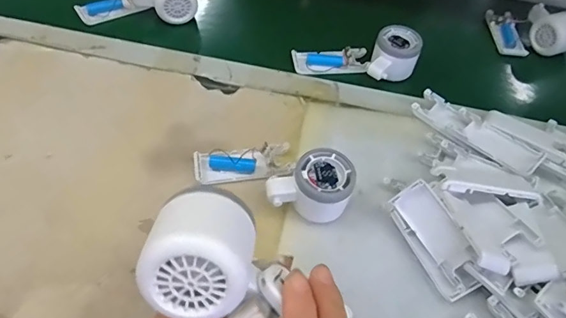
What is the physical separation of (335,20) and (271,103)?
20.8 centimetres

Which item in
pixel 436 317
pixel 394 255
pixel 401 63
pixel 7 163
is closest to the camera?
pixel 436 317

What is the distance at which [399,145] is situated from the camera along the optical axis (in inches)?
19.97

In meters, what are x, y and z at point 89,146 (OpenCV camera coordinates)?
(-0.219, -0.014, 0.504)

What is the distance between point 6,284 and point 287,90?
36.0 cm

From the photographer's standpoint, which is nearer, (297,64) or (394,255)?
(394,255)

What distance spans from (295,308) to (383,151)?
0.30m

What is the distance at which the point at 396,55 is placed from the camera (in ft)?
1.84

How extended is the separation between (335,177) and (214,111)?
192 millimetres

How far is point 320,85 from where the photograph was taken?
0.58m

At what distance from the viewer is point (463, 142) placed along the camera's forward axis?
19.83 inches

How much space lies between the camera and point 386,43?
0.57 meters

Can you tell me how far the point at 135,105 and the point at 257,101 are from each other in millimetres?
149

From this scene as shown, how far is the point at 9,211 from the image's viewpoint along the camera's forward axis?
44.7 centimetres

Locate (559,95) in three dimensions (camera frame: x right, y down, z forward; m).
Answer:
(0.715, -0.164, 1.113)

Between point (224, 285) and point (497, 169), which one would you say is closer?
point (224, 285)

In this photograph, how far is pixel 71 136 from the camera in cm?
51.0

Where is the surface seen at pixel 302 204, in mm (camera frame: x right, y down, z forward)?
(20, 45, 445)

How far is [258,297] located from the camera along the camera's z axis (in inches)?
9.62

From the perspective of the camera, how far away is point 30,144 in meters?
0.50

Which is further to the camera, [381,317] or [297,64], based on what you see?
[297,64]

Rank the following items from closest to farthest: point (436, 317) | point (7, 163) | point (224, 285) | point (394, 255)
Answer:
1. point (224, 285)
2. point (436, 317)
3. point (394, 255)
4. point (7, 163)

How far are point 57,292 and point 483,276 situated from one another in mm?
374
